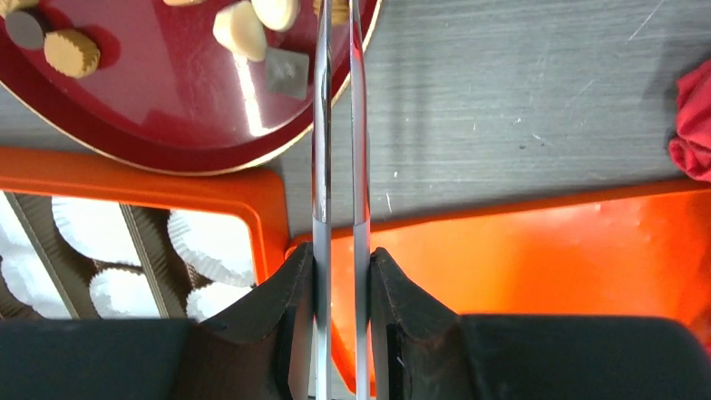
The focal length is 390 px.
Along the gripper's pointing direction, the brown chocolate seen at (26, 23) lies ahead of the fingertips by 6.8 inches.
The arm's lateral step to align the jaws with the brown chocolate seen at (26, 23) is 8.2 inches to the left.
